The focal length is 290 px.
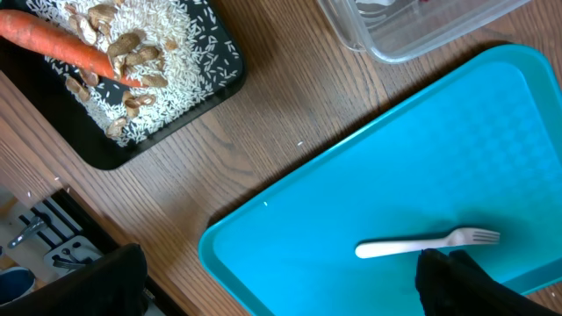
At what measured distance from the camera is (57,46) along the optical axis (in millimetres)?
252

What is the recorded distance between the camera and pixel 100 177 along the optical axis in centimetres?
32.4

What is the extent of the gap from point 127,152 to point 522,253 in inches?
18.99

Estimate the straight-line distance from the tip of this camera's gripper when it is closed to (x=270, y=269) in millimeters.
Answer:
291

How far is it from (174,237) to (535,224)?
433mm

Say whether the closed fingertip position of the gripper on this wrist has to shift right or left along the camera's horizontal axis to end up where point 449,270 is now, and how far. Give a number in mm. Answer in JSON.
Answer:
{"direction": "right", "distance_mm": 47}

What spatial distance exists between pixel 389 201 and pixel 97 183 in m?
0.338

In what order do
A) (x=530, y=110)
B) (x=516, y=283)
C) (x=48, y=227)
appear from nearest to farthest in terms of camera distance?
1. (x=530, y=110)
2. (x=48, y=227)
3. (x=516, y=283)

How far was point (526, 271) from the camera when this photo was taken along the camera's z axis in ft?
1.170

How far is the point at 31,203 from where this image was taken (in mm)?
335

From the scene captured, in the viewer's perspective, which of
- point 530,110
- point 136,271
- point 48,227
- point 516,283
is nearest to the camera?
point 136,271

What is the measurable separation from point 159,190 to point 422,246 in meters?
0.320

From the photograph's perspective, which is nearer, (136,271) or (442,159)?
(136,271)

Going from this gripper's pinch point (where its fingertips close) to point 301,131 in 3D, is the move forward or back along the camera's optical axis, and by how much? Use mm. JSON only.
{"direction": "forward", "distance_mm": 206}

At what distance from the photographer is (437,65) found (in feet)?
0.901

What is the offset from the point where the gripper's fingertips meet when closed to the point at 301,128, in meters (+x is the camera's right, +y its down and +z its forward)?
(0.021, -0.066, 0.205)

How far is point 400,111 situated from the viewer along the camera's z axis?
0.289 m

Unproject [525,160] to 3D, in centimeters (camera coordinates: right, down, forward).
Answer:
(26.3, 0.1, 30.5)

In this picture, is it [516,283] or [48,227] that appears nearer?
[48,227]

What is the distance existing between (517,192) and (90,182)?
1.602 ft

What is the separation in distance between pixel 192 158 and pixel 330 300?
0.855ft

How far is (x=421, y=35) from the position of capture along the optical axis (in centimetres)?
26.4

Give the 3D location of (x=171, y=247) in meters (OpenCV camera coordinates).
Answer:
(-0.140, 0.112, 0.358)

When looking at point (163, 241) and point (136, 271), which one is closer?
point (136, 271)

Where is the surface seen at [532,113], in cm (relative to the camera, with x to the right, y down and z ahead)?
(25.4, -4.6, 28.6)

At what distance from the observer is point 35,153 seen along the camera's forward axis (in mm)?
315

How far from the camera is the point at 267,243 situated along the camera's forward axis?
0.350 metres
